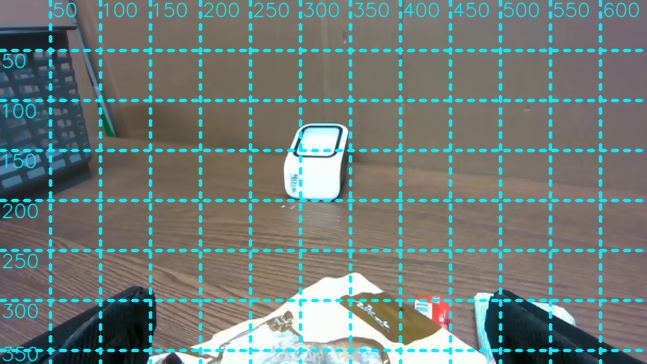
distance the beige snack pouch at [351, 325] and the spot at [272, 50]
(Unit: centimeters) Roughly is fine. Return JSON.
{"answer_cm": 55}
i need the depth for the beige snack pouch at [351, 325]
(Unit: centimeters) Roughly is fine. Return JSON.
{"answer_cm": 29}
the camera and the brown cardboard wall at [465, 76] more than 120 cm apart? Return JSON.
{"answer": false}
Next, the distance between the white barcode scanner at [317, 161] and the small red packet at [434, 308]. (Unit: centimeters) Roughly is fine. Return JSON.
{"answer_cm": 28}
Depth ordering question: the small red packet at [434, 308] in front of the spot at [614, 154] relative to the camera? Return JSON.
{"answer": true}
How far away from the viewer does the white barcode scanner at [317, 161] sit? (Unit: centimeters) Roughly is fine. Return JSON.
{"answer_cm": 53}
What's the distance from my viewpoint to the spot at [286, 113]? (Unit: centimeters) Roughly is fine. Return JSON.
{"answer_cm": 71}
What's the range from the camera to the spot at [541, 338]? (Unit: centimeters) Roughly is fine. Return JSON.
{"answer_cm": 7}
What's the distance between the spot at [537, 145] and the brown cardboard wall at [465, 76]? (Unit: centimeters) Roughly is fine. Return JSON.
{"answer_cm": 15}
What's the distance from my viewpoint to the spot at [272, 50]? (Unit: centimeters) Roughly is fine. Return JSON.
{"answer_cm": 67}
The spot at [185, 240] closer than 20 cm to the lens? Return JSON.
{"answer": false}
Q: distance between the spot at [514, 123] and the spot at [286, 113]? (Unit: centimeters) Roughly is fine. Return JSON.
{"answer_cm": 42}
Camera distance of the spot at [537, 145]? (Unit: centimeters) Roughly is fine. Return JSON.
{"answer_cm": 53}
